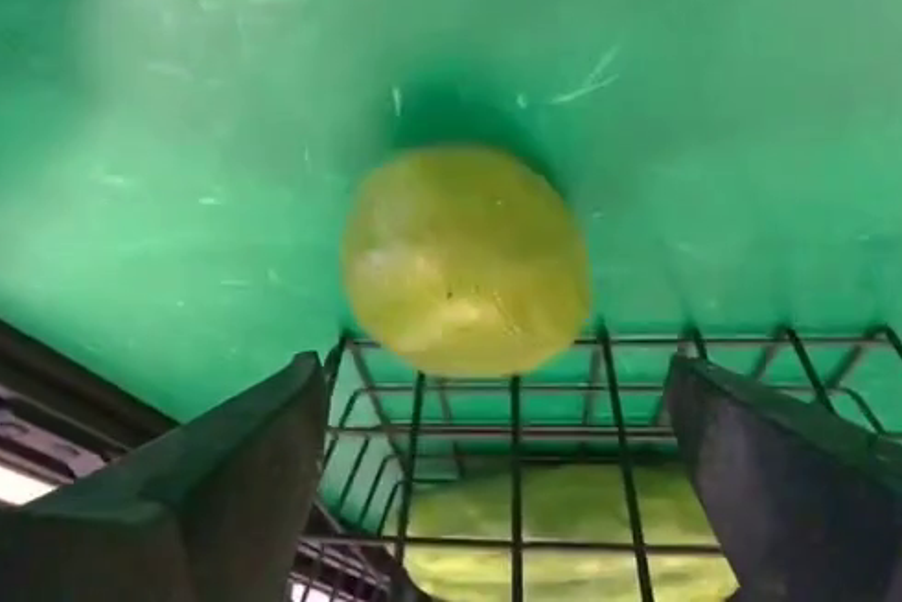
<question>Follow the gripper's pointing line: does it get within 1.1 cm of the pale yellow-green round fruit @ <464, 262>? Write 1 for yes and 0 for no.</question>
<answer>0</answer>
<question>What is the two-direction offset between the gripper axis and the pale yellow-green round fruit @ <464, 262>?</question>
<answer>left: 0.7 cm and up: 2.1 cm</answer>
